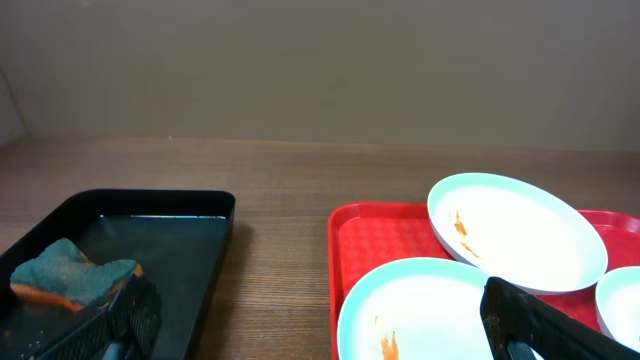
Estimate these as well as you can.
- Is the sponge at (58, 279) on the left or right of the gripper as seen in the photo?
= left
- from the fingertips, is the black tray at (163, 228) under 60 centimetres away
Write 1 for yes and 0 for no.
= 1
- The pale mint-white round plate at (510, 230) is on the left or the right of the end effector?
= right
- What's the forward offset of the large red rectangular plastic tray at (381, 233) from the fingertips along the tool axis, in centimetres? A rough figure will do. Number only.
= 25
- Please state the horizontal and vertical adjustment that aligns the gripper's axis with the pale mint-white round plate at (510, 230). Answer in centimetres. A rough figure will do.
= right 23, then down 15
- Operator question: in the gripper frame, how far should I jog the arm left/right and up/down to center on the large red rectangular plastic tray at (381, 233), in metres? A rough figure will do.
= right 0.07, then down 0.15
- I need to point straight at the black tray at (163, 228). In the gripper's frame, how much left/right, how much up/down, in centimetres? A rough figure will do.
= left 18, then down 14
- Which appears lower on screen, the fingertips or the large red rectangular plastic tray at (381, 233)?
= the fingertips
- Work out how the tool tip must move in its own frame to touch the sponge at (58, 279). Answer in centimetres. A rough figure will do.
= left 22, then down 12, then forward 13
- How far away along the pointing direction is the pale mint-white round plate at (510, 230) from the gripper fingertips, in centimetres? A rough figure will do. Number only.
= 25
